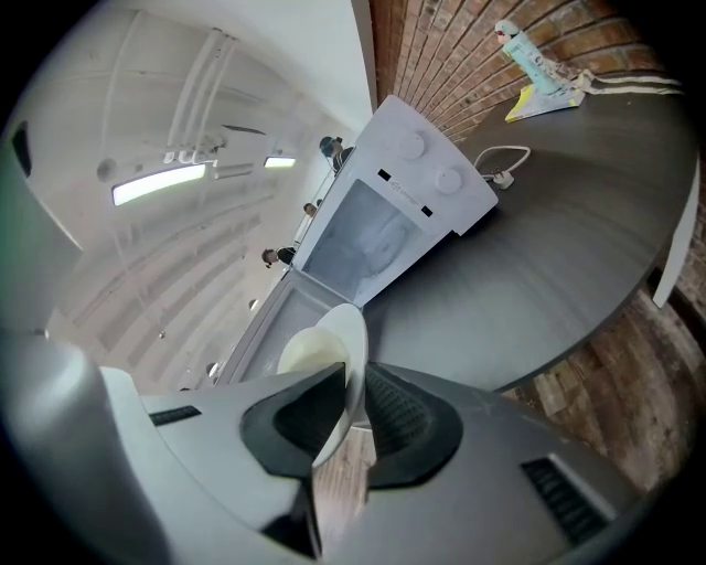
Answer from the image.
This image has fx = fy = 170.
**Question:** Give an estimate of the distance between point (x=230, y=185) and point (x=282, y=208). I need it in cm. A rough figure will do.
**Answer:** about 201 cm

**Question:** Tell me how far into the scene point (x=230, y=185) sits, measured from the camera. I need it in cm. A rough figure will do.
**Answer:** about 276 cm

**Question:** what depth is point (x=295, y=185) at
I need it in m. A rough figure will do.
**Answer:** about 4.38 m

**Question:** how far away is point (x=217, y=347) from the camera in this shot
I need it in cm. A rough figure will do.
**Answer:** about 415 cm

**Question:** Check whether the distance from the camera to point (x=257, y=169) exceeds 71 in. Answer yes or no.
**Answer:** yes

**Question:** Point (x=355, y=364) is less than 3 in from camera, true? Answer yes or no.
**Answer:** no

